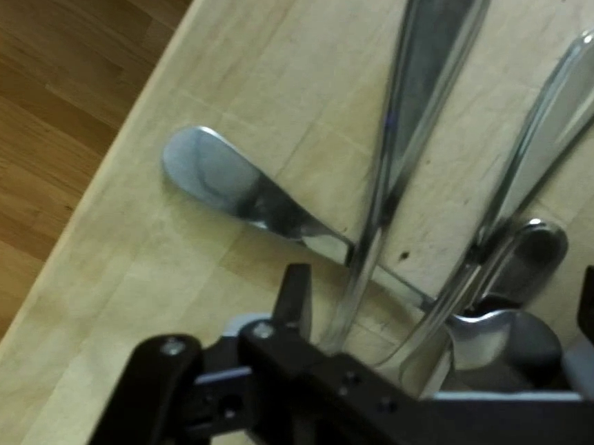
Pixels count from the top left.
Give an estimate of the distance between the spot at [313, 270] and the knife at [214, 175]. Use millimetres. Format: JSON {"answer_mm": 45}
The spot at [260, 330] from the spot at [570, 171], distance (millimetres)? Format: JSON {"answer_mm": 115}
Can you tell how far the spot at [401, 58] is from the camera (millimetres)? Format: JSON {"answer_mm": 145}
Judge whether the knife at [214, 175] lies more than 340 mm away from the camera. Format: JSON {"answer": false}
